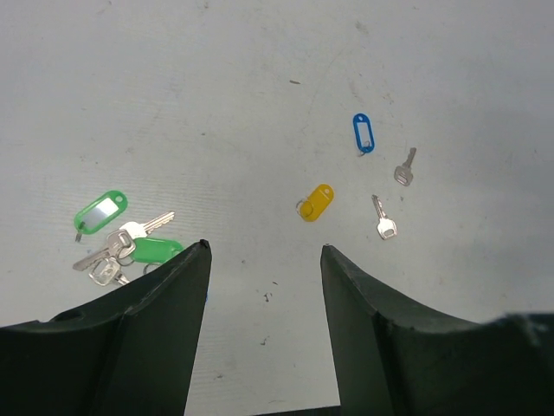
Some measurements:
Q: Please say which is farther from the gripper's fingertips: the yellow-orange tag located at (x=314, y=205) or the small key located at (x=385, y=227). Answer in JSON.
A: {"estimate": "small key"}
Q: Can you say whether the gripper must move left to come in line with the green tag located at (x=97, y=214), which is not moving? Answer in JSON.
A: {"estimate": true}
